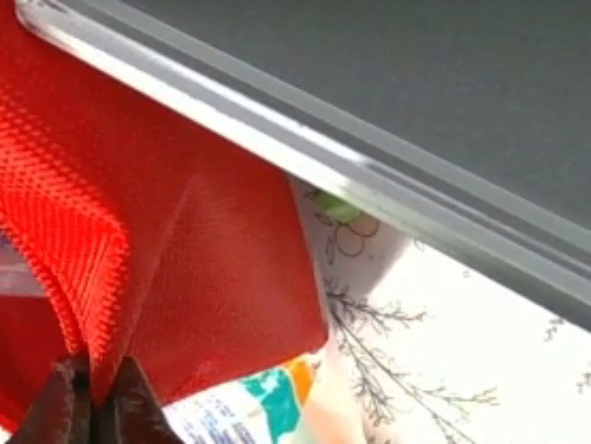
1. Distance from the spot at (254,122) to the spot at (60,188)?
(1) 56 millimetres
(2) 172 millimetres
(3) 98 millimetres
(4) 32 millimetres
4
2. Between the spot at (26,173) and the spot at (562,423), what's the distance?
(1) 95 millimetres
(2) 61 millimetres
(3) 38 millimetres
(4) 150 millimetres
4
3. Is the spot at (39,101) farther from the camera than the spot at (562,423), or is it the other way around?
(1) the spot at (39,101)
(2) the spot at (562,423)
2
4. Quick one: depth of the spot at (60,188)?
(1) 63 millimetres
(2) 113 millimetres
2
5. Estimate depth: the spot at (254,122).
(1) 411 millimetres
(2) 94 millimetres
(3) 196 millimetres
2
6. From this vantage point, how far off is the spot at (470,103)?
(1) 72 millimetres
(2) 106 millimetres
2
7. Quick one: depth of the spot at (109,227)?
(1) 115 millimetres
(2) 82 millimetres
1
